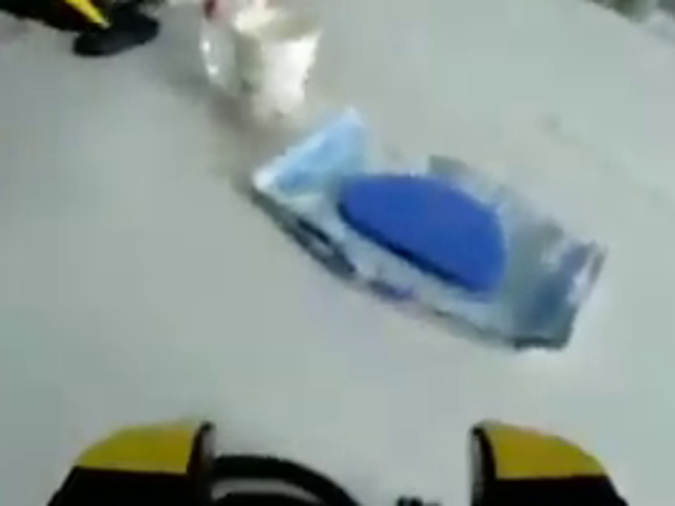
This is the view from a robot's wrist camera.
The real-world width of the paper cup located at column 283, row 51 is close to 57 millimeters.
